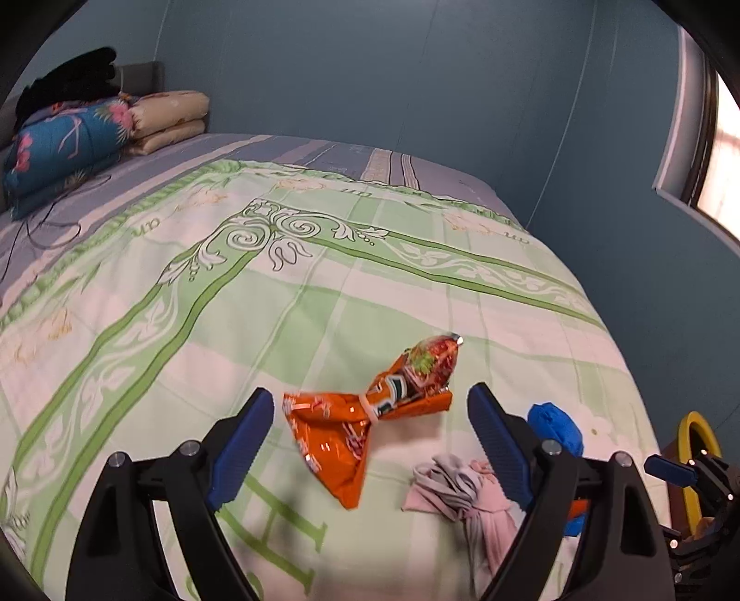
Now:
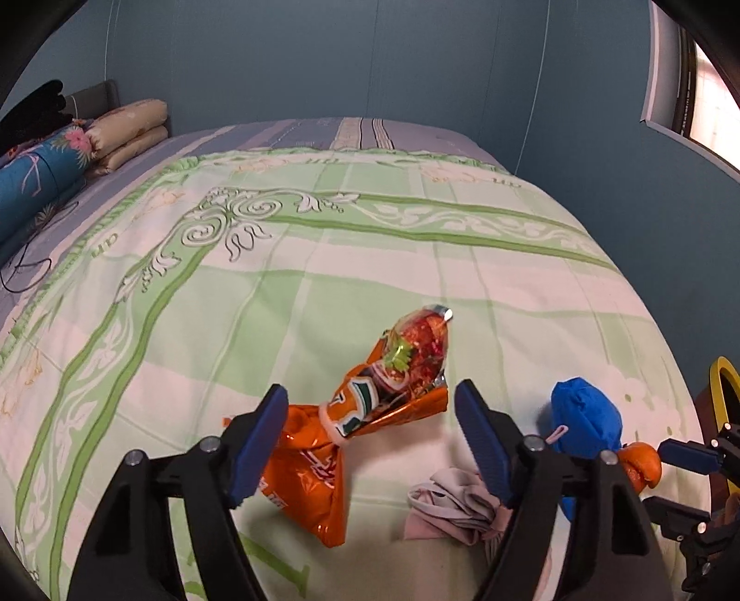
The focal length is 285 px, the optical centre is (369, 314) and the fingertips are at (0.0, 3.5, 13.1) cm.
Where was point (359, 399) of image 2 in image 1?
[392, 389]
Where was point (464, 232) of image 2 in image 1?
[473, 279]
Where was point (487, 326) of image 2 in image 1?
[483, 359]
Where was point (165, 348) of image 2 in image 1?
[211, 333]
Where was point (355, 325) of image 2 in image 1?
[379, 342]
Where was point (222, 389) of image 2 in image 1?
[264, 376]
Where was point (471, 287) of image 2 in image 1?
[474, 327]
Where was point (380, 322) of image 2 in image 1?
[400, 344]
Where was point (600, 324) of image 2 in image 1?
[578, 371]
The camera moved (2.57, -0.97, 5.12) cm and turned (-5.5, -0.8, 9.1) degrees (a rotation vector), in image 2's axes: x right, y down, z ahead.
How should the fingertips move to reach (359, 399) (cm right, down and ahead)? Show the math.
In image 1: (392, 389)
Lens distortion: small
Corrected for the turn = (392, 389) rotated by (5.5, 0.8, -9.1) degrees = (405, 356)
Shift in x = 405 - 359 = 46 px
Pixels from centre = 405 - 369 = 36 px
Depth = (focal length · move right - pixels from centre · move ahead) / shift = (285 · 2.57 - 36 · 5.12) / 46 = (732.45 - 184.32) / 46 = 548.13 / 46 = 11.9 cm
Right of the camera = (x - centre x) · depth / focal length = (359 - 369) · 11.9 / 285 = -0.4 cm
Down from the camera = (y - centre y) · depth / focal length = (399 - 314) · 11.9 / 285 = 3.5 cm
Offset = (right, down, depth) - fingertips = (-0.4, 3.5, 11.9) - (0.0, 3.5, 13.1) = (-0.4, 0.0, -1.2) cm
Between the fingers? yes
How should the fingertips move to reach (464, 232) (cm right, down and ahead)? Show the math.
In image 1: (473, 279)
Lens distortion: small
Corrected for the turn = (473, 279) rotated by (5.5, 0.8, -9.1) degrees = (470, 234)
Shift in x = 470 - 464 = 6 px, too small to triangulate
Depth ≈ 32.0 cm
Right of the camera ≈ 11.4 cm
Down from the camera ≈ -9.9 cm
Offset = (right, down, depth) - fingertips = (11.4, -9.9, 32.0) - (0.0, 3.5, 13.1) = (11.4, -13.4, 18.9) cm
Between the fingers? no
